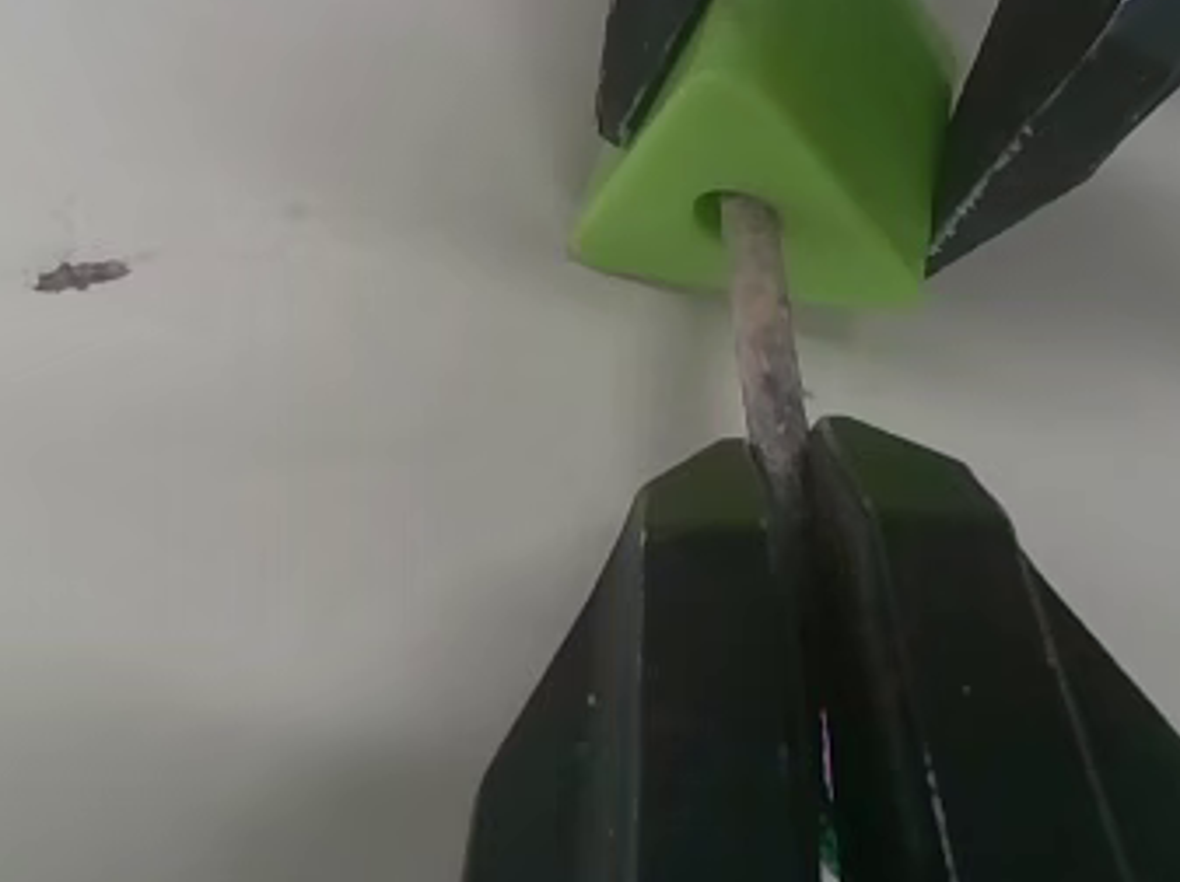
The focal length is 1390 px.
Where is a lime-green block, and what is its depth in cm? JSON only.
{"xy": [800, 103], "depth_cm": 11.0}
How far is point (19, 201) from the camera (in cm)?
12.5
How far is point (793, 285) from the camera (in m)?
0.12
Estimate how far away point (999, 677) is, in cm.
6.6
